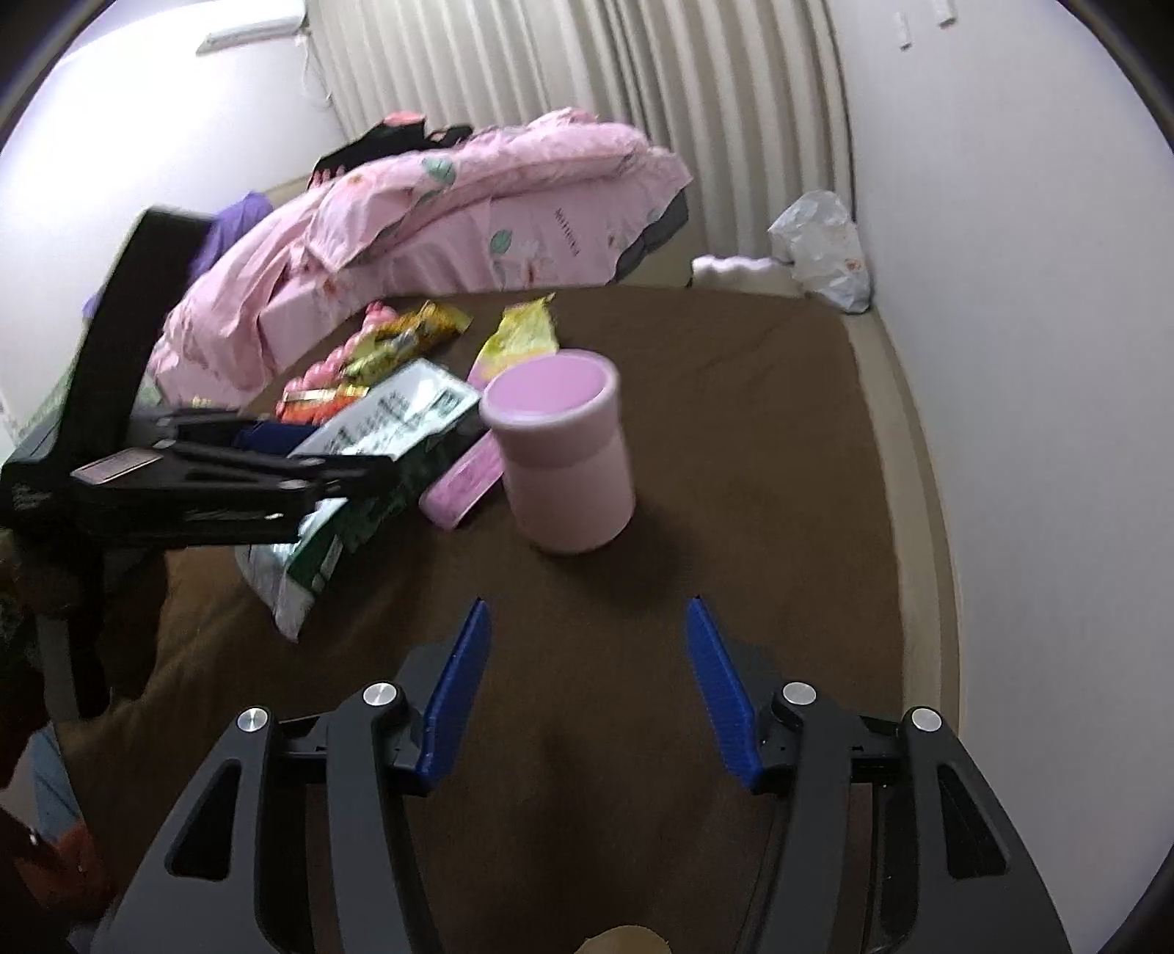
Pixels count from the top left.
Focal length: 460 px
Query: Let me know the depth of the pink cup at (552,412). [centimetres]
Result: 14.7 centimetres
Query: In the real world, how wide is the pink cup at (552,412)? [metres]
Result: 0.045 metres
